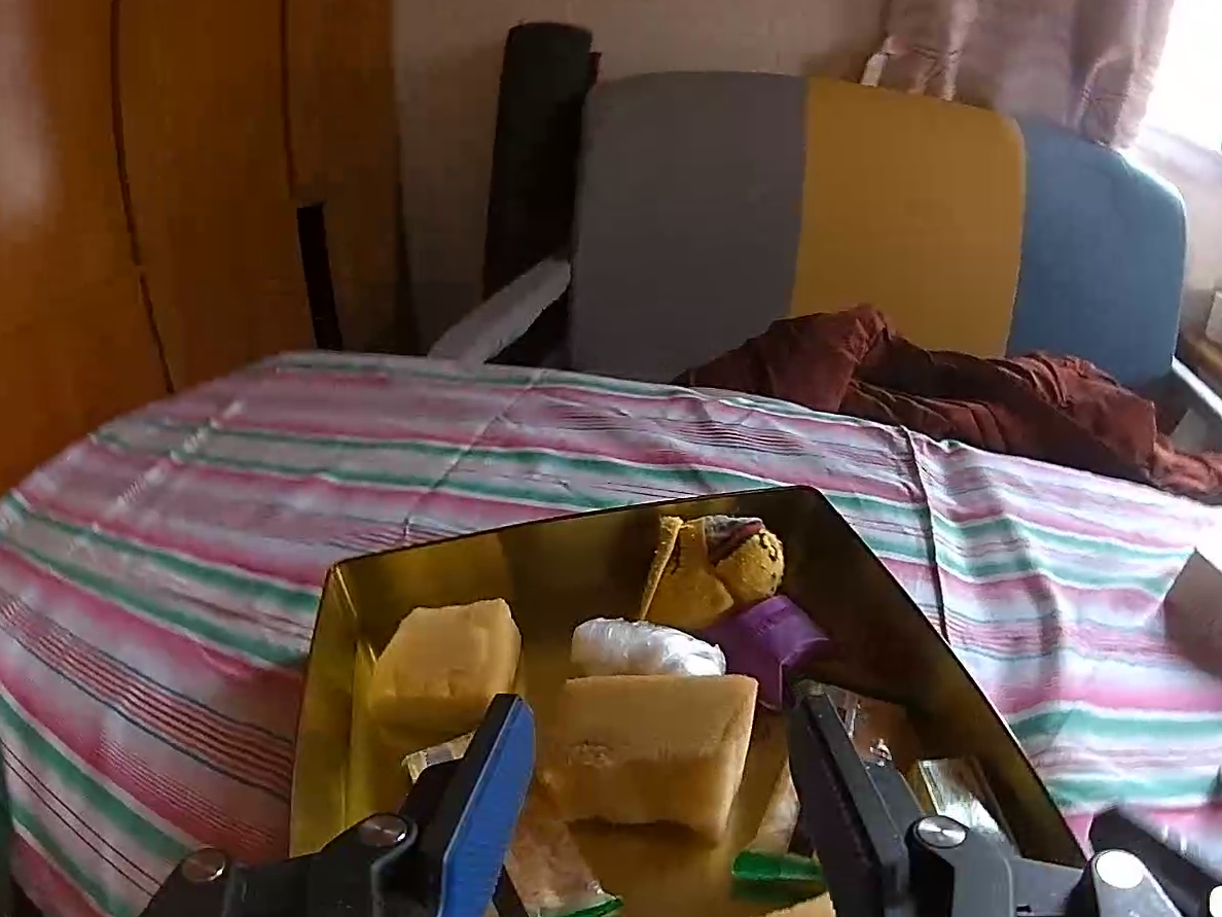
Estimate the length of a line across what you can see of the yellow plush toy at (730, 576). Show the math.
Real size ≈ 6.4 cm
Endpoints: (653, 559), (777, 587)
Size in pixels = √((777 − 653)² + (587 − 559)²) = 127 px
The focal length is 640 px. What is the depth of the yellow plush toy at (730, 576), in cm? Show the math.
Distance = focal length × real size ÷ size in pixels = 640 × 6.4 ÷ 127 = 32.3 cm
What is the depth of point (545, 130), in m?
0.966
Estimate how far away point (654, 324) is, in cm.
102.7
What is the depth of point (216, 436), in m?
0.516
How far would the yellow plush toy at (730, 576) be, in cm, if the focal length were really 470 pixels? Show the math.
Distance = focal length × real size ÷ size in pixels = 470 × 6.4 ÷ 127 = 23.7 cm
